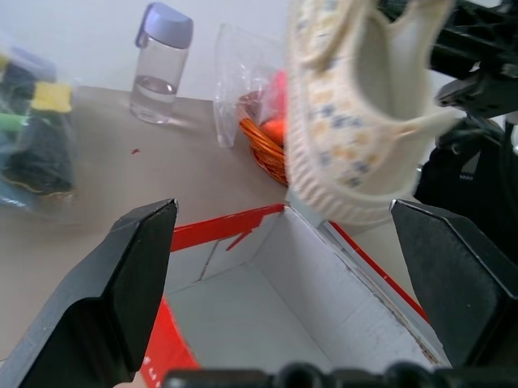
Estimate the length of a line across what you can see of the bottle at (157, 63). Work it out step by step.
Physical span ~ 5.9 cm
Edge pixels: (138, 58), (183, 70)
Span in pixels = sqrt((183 - 138)**2 + (70 - 58)**2) = 47 px
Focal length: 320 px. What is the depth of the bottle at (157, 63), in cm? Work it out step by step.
Distance = focal length * physical span / span in pixels = 320 * 5.9 / 47 = 40.2 cm
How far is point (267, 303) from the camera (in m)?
0.302
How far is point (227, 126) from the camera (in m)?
0.488
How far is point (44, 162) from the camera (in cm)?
27.1
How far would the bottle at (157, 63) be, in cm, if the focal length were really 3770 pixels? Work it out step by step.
Distance = focal length * physical span / span in pixels = 3770 * 5.9 / 47 = 473.3 cm
